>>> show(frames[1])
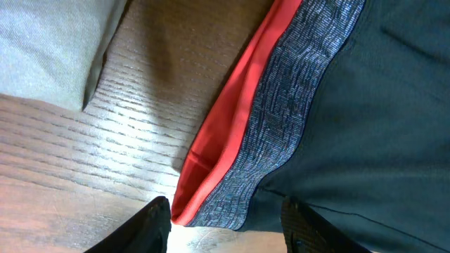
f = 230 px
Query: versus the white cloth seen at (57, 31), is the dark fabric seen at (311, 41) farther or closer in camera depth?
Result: farther
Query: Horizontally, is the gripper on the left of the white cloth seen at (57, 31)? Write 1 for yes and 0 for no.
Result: 0
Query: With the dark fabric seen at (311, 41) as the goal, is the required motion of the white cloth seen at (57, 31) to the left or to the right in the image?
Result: right
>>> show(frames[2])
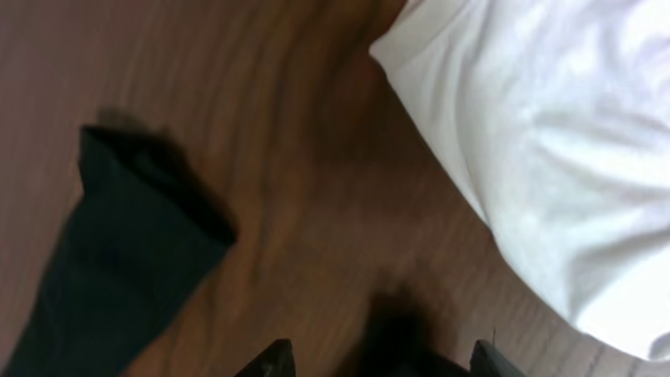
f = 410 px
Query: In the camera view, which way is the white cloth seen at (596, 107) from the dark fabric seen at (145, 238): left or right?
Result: right
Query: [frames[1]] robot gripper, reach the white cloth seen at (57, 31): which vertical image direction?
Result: up
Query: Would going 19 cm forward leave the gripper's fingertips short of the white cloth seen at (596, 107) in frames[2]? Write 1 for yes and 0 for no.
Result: 0
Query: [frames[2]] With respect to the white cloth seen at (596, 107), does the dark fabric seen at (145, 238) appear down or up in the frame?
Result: down
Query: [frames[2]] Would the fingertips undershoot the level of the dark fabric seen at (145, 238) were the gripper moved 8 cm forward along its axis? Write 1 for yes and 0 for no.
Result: 1
